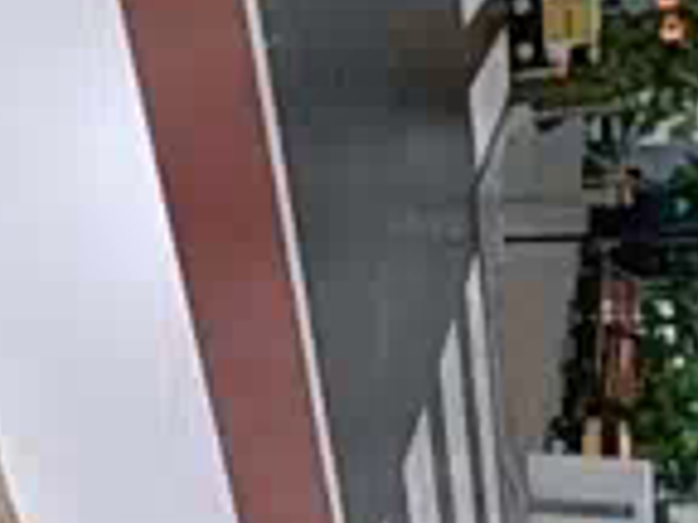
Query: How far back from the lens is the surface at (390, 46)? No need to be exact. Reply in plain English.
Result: The surface at (390, 46) lies at roughly 4.8 metres from the camera.
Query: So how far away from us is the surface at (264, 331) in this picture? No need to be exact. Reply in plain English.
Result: Looking through the camera, the surface at (264, 331) is about 3.2 metres away.
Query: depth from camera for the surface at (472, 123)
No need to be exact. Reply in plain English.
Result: The camera depth at the surface at (472, 123) is 6.9 metres.
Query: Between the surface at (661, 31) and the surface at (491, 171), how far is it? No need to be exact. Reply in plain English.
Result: The real-world distance between the surface at (491, 171) and the surface at (661, 31) is approximately 2.8 metres.
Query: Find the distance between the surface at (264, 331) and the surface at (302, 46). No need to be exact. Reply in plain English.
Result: A straight line from the surface at (264, 331) to the surface at (302, 46) would be 1.0 metres long.
